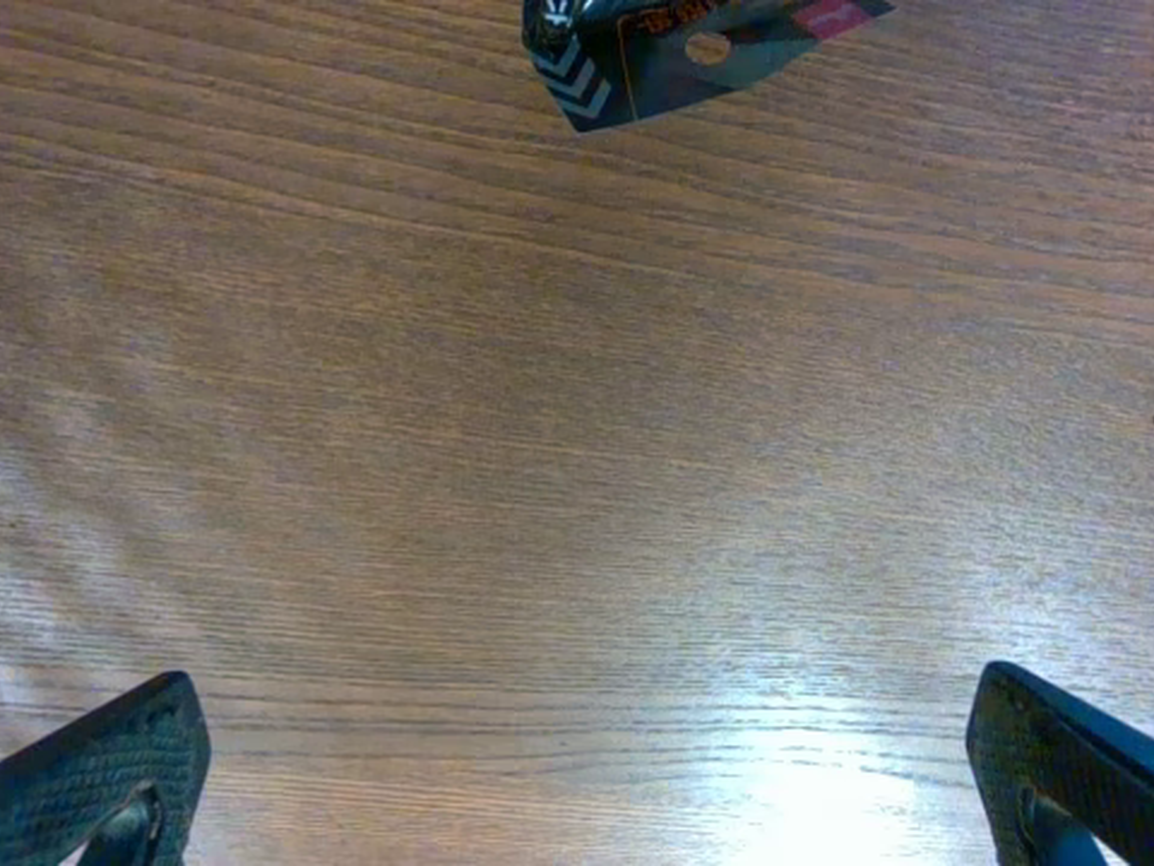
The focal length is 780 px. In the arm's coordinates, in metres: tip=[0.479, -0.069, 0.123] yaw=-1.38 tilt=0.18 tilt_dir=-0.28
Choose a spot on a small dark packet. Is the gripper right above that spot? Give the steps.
Small dark packet: pixel (691, 37)
Going straight down, the gripper lands at: (553, 416)
Gap right in the image ≈ 0.030 m
Gap up in the image ≈ 0.094 m
Image right, in the arm's axes = (cos(yaw), sin(yaw)) = (cos(-1.38), sin(-1.38)) = (0.190, -0.982)
Image up, in the arm's axes = (-sin(yaw), cos(yaw)) = (0.982, 0.190)
Move = gap right × image right + gap up × image up = 0.030 × (0.190, -0.982) + 0.094 × (0.982, 0.190) = (0.098, -0.012) m
Goal = tip + move = (0.479, -0.069) + (0.098, -0.012) = (0.577, -0.081) m
Length of the move = √(0.098² + (-0.012)²) = 0.099 m
Lined up (within 0.02 m)? 0.099 ≥ 0.02, so no
